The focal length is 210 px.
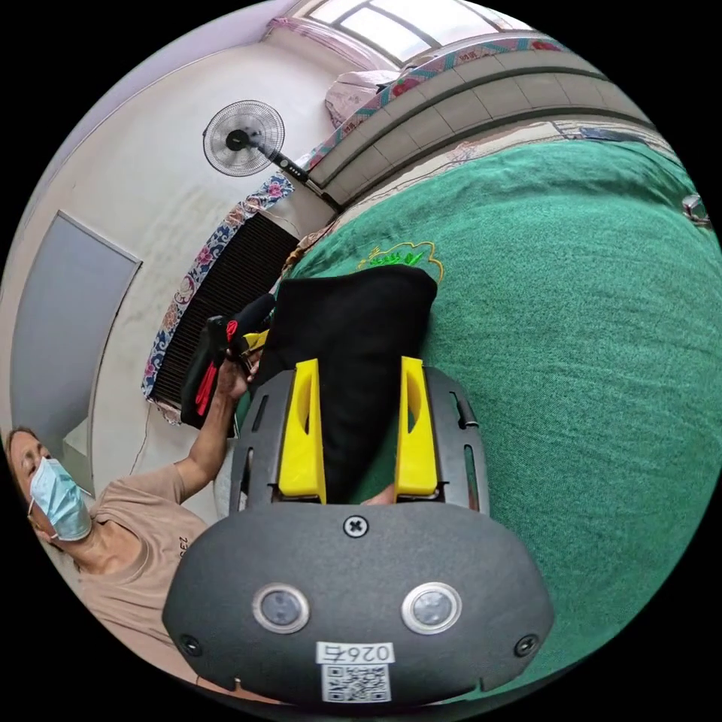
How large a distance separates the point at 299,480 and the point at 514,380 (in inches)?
5.79

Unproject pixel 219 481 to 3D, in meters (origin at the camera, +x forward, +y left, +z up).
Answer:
(0.442, 0.384, -0.314)

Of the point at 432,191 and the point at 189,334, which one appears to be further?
the point at 189,334

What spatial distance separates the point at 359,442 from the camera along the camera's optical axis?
17.3 centimetres

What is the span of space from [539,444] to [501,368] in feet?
0.204

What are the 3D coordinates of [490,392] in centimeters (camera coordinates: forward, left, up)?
(13.8, -9.4, -2.0)

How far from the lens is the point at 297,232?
4.063 feet

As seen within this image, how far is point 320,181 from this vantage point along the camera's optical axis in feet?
3.860

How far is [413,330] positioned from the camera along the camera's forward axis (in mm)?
179

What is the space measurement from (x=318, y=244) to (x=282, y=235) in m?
0.646

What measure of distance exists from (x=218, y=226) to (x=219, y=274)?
11.85 inches

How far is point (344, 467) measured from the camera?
172mm

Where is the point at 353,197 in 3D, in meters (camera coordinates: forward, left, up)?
(1.246, 0.066, 1.205)

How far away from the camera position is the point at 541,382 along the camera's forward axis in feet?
0.365

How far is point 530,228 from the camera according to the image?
0.490 ft

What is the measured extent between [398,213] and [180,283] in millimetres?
1286

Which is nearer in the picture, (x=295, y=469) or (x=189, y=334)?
(x=295, y=469)

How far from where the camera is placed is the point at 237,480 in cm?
6.0

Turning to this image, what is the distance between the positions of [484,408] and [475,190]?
0.321 meters

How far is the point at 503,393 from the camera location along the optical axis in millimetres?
130

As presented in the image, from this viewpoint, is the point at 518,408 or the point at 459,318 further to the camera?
the point at 459,318

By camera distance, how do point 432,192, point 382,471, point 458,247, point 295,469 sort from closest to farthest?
point 295,469 < point 382,471 < point 458,247 < point 432,192

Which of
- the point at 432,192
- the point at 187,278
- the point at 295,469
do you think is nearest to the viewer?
the point at 295,469
